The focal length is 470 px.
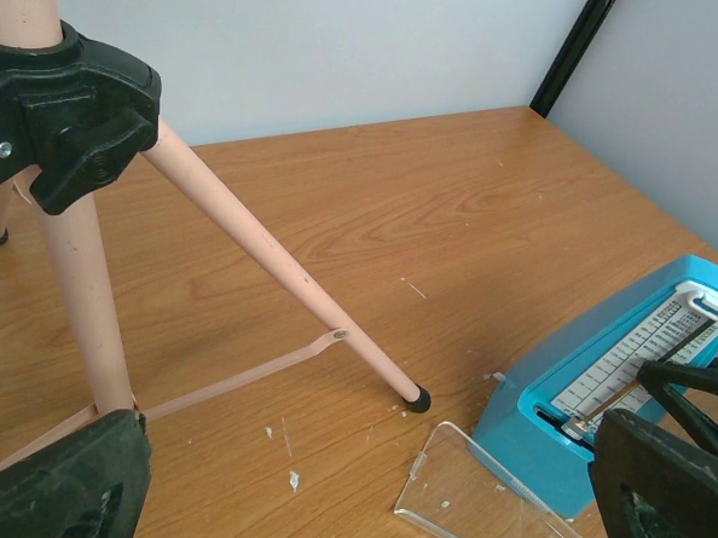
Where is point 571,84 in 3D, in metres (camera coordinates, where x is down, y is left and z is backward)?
(-0.332, -0.380, -0.837)

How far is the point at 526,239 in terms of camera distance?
0.57 m

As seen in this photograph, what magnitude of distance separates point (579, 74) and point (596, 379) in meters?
0.70

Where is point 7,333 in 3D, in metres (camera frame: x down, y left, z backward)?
(0.046, 0.255, -0.341)

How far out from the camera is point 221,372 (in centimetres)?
36.2

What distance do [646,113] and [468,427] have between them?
2.117 feet

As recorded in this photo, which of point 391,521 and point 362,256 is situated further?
point 362,256

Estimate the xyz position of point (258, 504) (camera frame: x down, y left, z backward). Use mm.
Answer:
(153, 66, -306)

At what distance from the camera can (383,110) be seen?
0.68 meters

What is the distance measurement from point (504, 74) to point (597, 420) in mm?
627

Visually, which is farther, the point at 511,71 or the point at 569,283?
the point at 511,71

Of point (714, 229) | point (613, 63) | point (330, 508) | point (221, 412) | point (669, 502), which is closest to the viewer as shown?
point (669, 502)

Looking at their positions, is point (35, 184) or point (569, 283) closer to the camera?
point (35, 184)

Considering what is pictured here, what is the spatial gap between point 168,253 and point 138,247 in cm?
2.6

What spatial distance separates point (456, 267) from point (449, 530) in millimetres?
262

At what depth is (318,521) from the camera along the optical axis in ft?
1.01

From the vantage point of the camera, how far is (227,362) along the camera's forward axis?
1.210ft

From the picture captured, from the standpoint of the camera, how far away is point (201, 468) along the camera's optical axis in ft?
1.02

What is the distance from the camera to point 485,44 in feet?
2.27

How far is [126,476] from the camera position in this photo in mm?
87

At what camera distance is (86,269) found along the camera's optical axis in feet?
0.61

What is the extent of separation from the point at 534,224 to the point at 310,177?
0.954 feet

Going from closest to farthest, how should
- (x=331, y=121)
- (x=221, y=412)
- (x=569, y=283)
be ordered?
(x=221, y=412) → (x=569, y=283) → (x=331, y=121)
